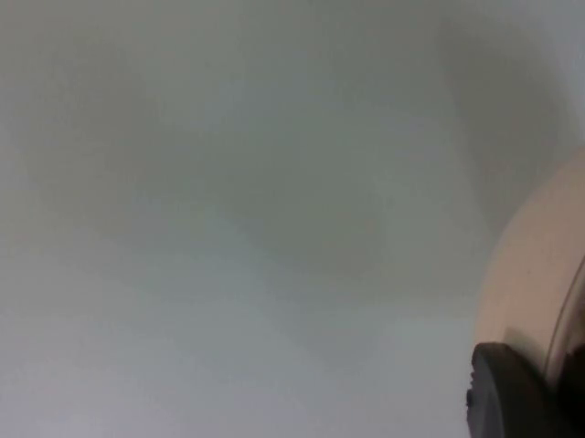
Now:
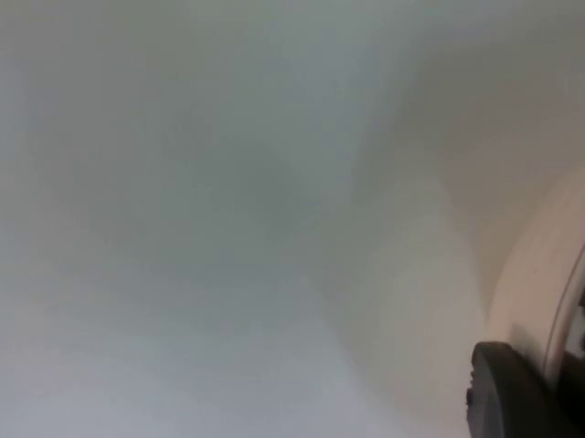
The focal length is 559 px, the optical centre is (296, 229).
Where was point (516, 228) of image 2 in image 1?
[342, 171]
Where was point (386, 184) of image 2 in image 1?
[249, 140]
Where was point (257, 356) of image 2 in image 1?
[163, 261]
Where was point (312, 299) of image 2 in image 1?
[201, 221]
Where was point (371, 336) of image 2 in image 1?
[244, 247]
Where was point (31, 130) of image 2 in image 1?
[4, 102]
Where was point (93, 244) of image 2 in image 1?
[47, 180]
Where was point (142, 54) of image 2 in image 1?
[78, 51]
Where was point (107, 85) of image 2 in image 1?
[55, 72]
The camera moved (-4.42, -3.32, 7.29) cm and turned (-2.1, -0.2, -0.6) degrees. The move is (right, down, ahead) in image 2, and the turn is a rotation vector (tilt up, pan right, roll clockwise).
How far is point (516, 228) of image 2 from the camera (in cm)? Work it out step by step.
Match in image 1: (342, 171)
Lens distortion: small
Corrected for the turn = (342, 171) rotated by (2.1, 0.2, 0.6) degrees = (345, 151)
Shift in x = 345 - 516 = -171 px
Pixels from centre = 345 - 296 = 49 px
Depth = (focal length · move right - pixels from centre · move ahead) / shift = (559 · (-4.42) - 49 · 7.29) / (-171) = (-2470.78 - 357.21) / (-171) = -2827.99 / (-171) = 16.5 cm
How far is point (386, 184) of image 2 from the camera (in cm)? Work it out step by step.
Match in image 1: (249, 140)
Lens distortion: small
Corrected for the turn = (249, 140) rotated by (2.1, 0.2, 0.6) degrees = (252, 118)
Shift in x = 252 - 386 = -134 px
Pixels from centre = 252 - 296 = -44 px
Depth = (focal length · move right - pixels from centre · move ahead) / shift = (559 · (-4.42) - (-44) · 7.29) / (-134) = (-2470.78 - (-320.76)) / (-134) = -2150.02 / (-134) = 16.0 cm
